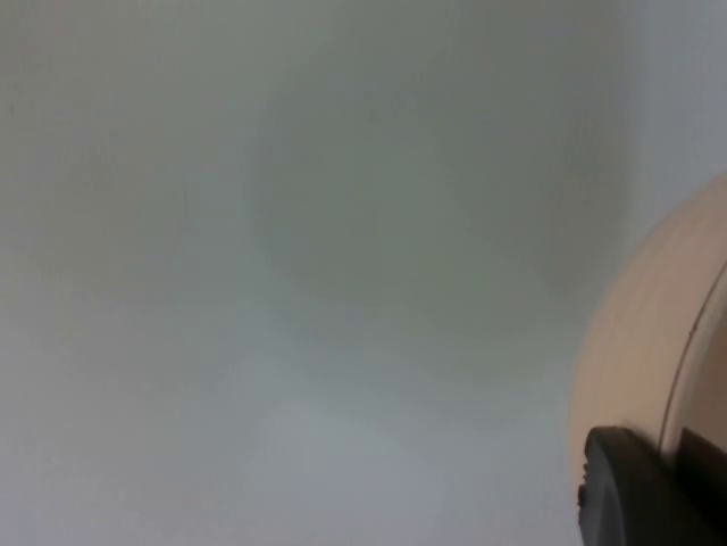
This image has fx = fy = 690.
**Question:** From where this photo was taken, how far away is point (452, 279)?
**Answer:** I'd say 25.9 centimetres.

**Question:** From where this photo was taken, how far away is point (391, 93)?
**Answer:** I'd say 24.4 centimetres.

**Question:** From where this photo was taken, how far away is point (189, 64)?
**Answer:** I'd say 22.3 centimetres.

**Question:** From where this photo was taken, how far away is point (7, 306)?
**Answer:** I'd say 21.5 centimetres.

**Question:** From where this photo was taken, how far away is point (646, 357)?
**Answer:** I'd say 11.1 centimetres.

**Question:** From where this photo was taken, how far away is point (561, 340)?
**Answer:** I'd say 27.6 centimetres.

